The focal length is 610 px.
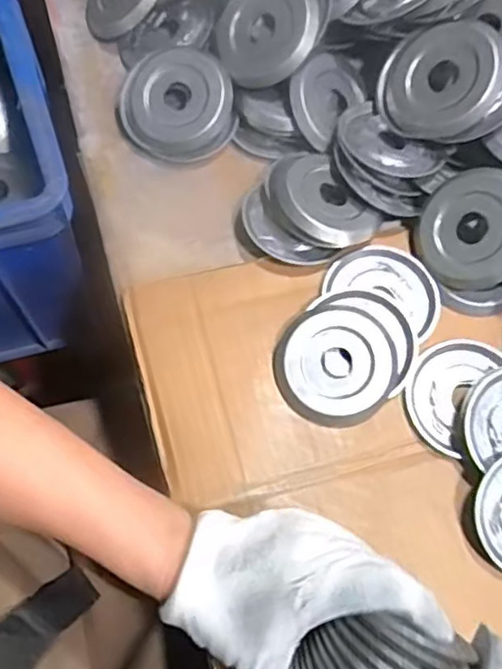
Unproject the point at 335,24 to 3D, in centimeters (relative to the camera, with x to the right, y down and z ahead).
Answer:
(6.8, -25.2, 52.4)

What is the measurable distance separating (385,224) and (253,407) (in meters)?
0.186

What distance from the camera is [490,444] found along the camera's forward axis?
1.374 feet

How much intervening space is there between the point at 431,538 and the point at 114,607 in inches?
10.00

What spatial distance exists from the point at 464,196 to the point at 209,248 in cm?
19.5

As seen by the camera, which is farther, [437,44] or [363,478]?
[437,44]

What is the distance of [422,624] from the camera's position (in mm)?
299

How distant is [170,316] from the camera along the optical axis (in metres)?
0.456

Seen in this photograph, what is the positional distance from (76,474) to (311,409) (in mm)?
175

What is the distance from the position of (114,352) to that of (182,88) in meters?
0.328

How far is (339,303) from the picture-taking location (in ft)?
1.493

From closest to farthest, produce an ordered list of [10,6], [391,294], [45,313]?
1. [391,294]
2. [10,6]
3. [45,313]

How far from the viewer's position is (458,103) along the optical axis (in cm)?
47.4

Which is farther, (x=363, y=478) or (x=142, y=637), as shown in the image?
(x=142, y=637)

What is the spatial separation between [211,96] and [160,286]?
0.160 metres

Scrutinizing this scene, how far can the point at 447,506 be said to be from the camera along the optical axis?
419 millimetres

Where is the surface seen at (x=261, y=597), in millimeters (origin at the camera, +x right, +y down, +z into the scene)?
(6, 136, 310)

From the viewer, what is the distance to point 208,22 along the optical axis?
1.755 feet

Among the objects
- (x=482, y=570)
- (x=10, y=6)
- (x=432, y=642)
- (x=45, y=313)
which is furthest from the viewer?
(x=45, y=313)

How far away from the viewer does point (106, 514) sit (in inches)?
13.00

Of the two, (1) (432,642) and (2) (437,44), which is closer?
(1) (432,642)

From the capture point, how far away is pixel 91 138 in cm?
52.0

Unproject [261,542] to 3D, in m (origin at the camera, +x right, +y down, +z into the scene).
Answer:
(0.006, 0.115, 0.332)
